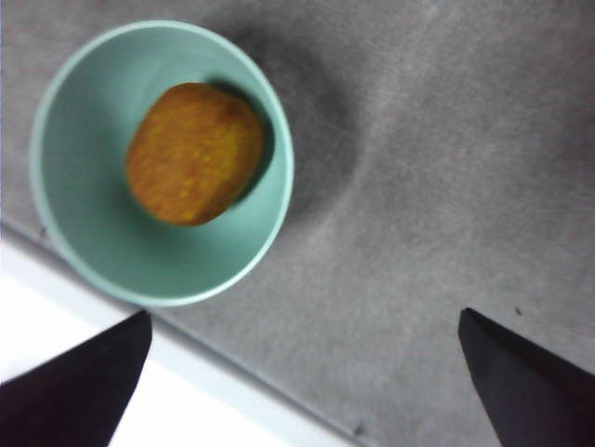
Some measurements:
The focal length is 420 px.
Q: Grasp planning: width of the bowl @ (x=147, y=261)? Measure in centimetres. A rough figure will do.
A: 11 cm
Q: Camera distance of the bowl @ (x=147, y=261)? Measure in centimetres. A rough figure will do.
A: 21 cm
